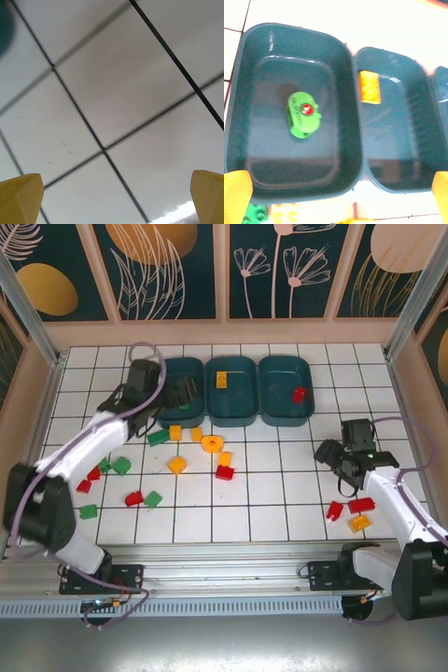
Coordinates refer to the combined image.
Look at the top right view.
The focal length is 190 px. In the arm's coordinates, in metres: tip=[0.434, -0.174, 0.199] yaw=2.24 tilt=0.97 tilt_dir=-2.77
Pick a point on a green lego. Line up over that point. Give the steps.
Green lego: at (303, 117)
Where the gripper would land: (292, 192)
Error right in the image ~ 0.006 m
Error up in the image ~ 0.098 m
Image right, in the arm's axes = (cos(yaw), sin(yaw)) = (cos(2.24), sin(2.24)) = (-0.620, 0.784)
Image up, in the arm's axes = (-sin(yaw), cos(yaw)) = (-0.784, -0.620)
Move = error right * image right + error up * image up = 0.006 * (-0.620, 0.784) + 0.098 * (-0.784, -0.620) = (-0.081, -0.056) m
New position = tip + move = (0.434, -0.174) + (-0.081, -0.056) = (0.353, -0.230) m
Length of the move = sqrt((-0.081)**2 + (-0.056)**2) = 0.098 m
Already lined up (within 0.02 m)? 0.098 >= 0.02, so no
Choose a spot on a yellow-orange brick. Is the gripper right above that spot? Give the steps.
Yellow-orange brick: at (370, 86)
Where the gripper would land: (292, 192)
Error right in the image ~ 0.128 m
Error up in the image ~ 0.187 m
Image right, in the arm's axes = (cos(yaw), sin(yaw)) = (cos(2.24), sin(2.24)) = (-0.620, 0.784)
Image up, in the arm's axes = (-sin(yaw), cos(yaw)) = (-0.784, -0.620)
Move = error right * image right + error up * image up = 0.128 * (-0.620, 0.784) + 0.187 * (-0.784, -0.620) = (-0.226, -0.016) m
New position = tip + move = (0.434, -0.174) + (-0.226, -0.016) = (0.208, -0.190) m
Length of the move = sqrt((-0.226)**2 + (-0.016)**2) = 0.227 m
Lined up (within 0.02 m)? 0.227 >= 0.02, so no
